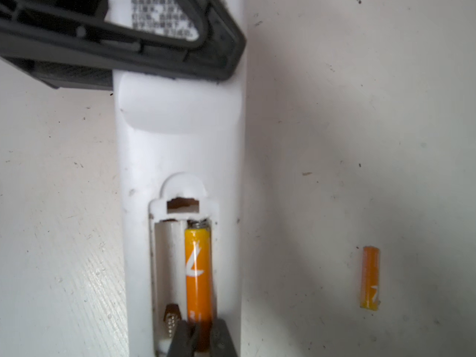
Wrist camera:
Q1. In this photo, which way should my eyes move to go from the remote control to the loose battery located at (370, 278), left or right?
A1. right

Q2. Would the seated battery located at (198, 278) have to move leftward in the image to sit directly above or below the loose battery located at (370, 278)?
A2. no

Q3. If pixels are streamed from the bottom row upward, does the seated battery located at (198, 278) arrive before the remote control?
A3. yes

Q4. A gripper starting at the camera moves straight at a fixed speed. Which of the remote control or the loose battery located at (370, 278) takes less time to reach?
A4. the remote control

Q5. Would the remote control have a smaller row number than the loose battery located at (370, 278) in an image array where row 0 is the top?
A5. yes

Q6. Subtracting the camera distance of the remote control from that of the loose battery located at (370, 278), is the result negative or positive?
A6. positive

